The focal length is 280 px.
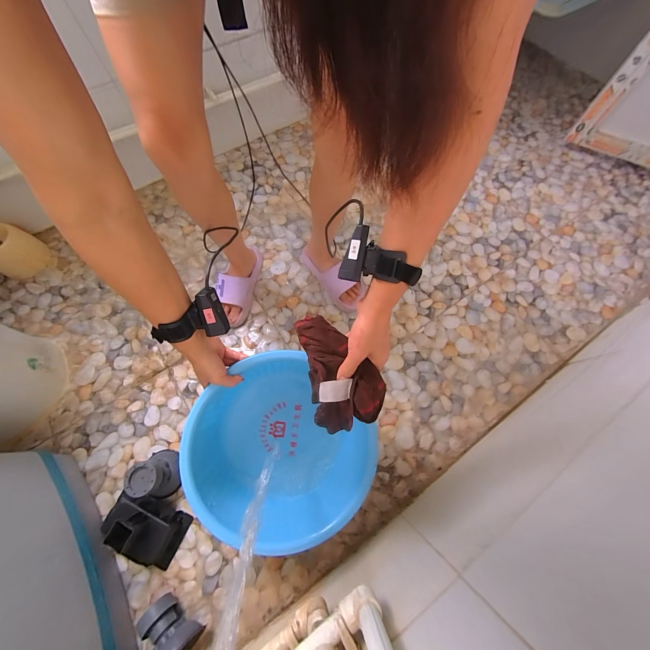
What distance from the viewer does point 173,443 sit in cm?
69.2

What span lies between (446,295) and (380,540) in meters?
0.667

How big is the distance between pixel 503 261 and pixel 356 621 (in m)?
0.972

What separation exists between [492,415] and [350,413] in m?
0.528

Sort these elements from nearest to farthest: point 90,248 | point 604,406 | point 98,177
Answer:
point 98,177 → point 90,248 → point 604,406

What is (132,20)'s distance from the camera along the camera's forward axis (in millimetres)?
333

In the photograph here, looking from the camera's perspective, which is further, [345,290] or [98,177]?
[345,290]

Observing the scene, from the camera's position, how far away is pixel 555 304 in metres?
0.843

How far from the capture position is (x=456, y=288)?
0.874 meters

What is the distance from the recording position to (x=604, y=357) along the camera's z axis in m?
0.697

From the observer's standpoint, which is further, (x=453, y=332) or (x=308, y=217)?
(x=308, y=217)

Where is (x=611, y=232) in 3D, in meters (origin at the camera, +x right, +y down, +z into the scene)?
(0.965, -0.313, 0.935)

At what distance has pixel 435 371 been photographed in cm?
76.6

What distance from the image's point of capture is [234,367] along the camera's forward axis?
1.647 ft

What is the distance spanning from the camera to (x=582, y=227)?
3.120 feet

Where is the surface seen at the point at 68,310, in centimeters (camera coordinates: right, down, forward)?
(-78.4, -4.4, 84.9)

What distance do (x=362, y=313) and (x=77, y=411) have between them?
0.821 metres

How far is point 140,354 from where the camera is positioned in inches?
30.83

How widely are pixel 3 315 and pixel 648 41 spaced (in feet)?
6.736

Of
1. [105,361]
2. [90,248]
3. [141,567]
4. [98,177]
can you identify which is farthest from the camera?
[105,361]

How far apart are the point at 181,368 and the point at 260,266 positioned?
14.88 inches

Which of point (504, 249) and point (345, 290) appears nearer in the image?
point (345, 290)

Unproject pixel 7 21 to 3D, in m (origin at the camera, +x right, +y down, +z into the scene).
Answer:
(-0.178, -0.170, 0.156)
